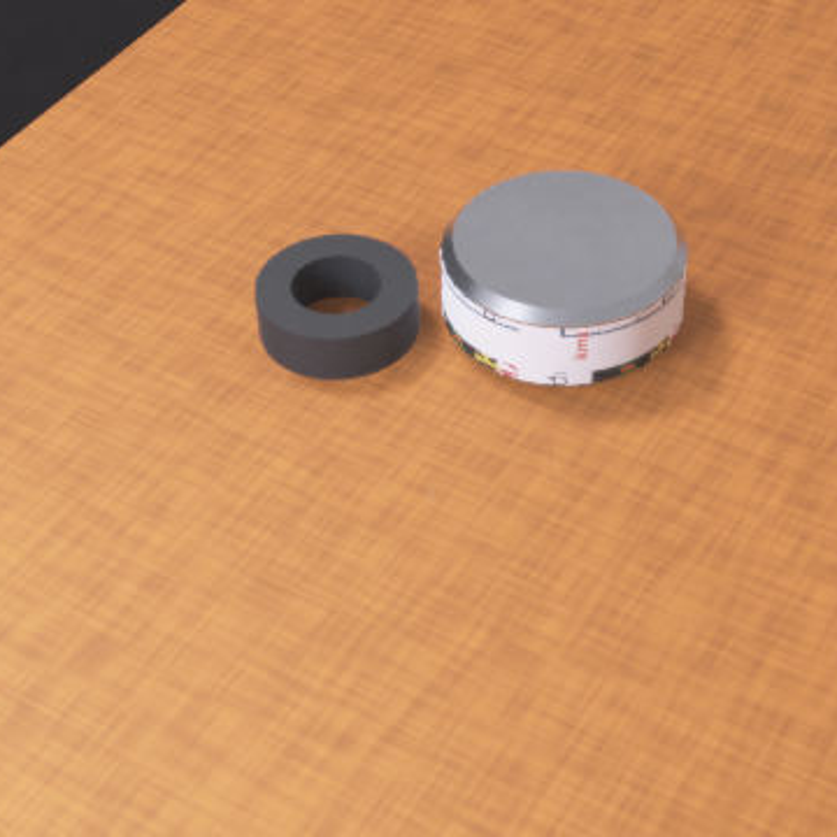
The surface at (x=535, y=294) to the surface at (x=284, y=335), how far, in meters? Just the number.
0.09
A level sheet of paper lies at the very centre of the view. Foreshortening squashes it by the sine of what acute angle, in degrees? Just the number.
44
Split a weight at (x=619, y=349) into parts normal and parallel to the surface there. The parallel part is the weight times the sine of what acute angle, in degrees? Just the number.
90
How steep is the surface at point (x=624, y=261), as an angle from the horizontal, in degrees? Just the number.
0
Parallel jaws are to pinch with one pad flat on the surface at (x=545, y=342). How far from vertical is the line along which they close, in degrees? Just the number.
90
